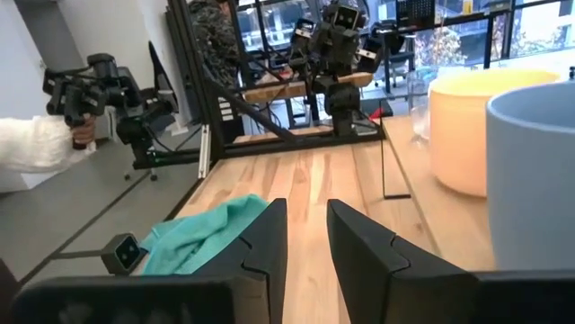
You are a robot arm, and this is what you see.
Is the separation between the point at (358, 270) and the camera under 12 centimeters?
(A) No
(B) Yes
(B) Yes
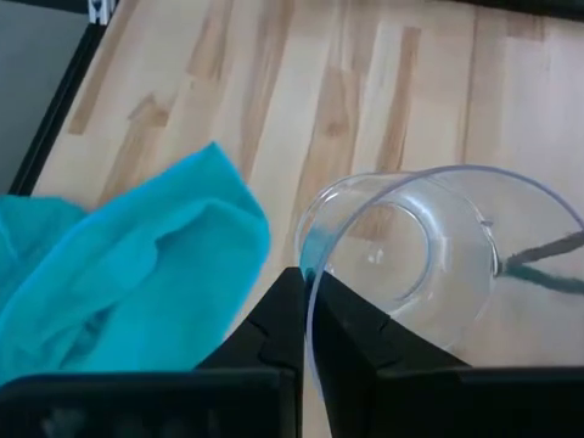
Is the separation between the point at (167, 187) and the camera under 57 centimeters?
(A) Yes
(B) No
(A) Yes
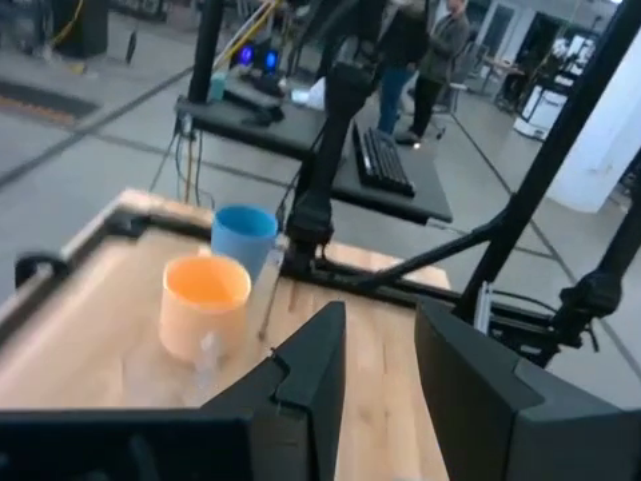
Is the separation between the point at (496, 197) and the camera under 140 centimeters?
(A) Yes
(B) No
(B) No
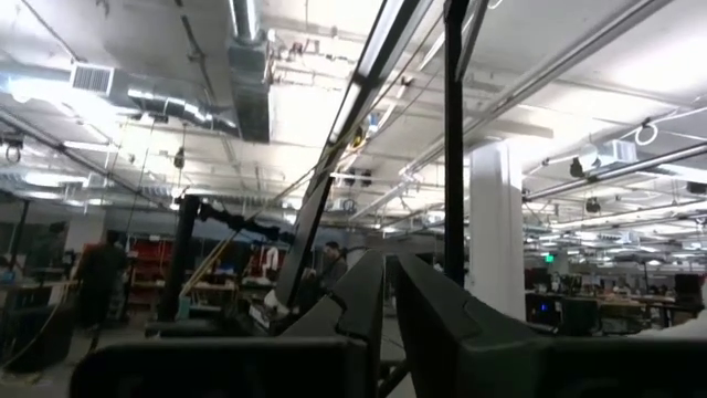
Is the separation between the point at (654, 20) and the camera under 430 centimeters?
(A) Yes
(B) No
(A) Yes
